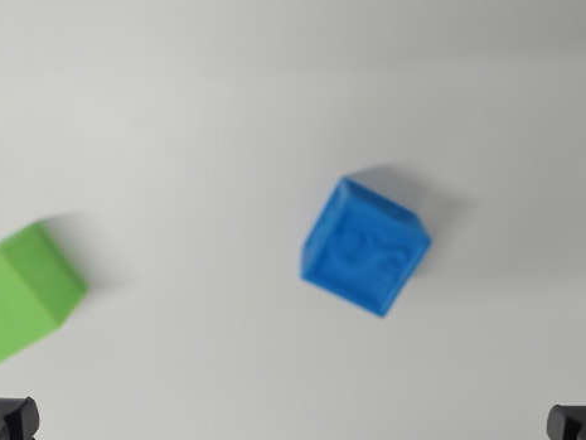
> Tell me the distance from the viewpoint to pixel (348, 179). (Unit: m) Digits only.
0.381
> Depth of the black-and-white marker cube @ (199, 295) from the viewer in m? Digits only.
No black-and-white marker cube visible.
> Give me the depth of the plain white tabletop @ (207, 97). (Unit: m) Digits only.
0.374
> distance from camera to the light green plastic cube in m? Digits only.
0.355
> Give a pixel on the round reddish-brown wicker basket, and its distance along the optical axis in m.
Can't see any round reddish-brown wicker basket.
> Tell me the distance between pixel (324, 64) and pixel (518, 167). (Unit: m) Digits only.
0.130
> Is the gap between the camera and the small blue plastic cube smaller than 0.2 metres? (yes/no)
No.
